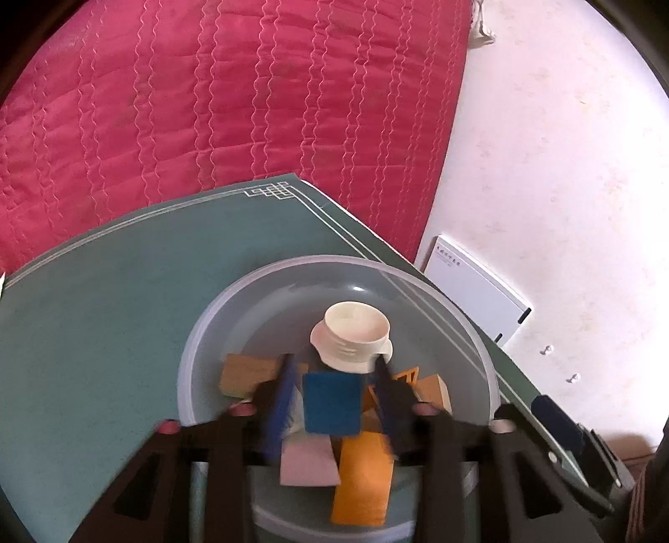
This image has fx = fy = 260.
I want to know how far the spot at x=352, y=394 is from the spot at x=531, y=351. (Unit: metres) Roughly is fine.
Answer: Approx. 0.84 m
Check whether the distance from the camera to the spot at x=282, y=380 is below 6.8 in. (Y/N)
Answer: Y
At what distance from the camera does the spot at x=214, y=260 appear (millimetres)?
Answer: Approx. 252 mm
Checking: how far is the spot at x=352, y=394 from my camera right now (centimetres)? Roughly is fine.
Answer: Approx. 11 cm
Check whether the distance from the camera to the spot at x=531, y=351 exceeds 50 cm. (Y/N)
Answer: Y
